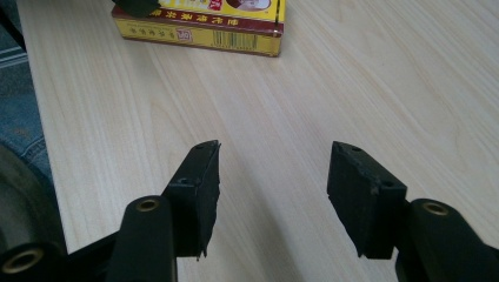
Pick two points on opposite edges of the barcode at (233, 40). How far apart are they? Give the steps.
Physical span ≈ 3.1 cm
Edge pixels: (213, 38), (256, 43)
Span in pixels = √((256 − 213)² + (43 − 38)²) = 43 px
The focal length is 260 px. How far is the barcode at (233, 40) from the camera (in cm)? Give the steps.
Distance = focal length × physical span / span in pixels = 260 × 3.1 / 43 = 18.7 cm
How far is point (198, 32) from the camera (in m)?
0.181
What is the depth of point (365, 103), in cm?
18.0
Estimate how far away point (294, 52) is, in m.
0.198
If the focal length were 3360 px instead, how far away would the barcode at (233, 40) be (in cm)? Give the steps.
Distance = focal length × physical span / span in pixels = 3360 × 3.1 / 43 = 242.2 cm
